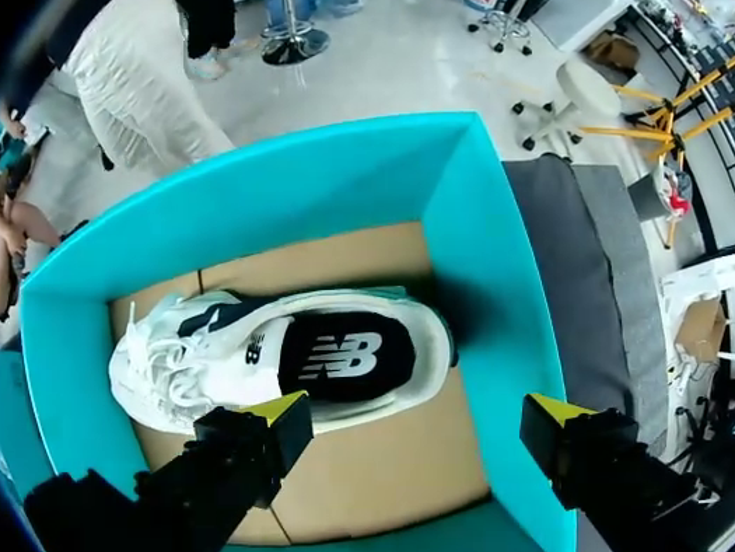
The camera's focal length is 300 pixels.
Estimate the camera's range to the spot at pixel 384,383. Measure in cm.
19 cm.

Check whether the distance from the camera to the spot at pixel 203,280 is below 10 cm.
No.

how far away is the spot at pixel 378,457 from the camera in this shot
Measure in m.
0.22 m.

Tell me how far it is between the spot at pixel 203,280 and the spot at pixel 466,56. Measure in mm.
1746 mm.

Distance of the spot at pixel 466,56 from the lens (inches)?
50 in.

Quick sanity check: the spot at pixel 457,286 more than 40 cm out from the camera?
No.

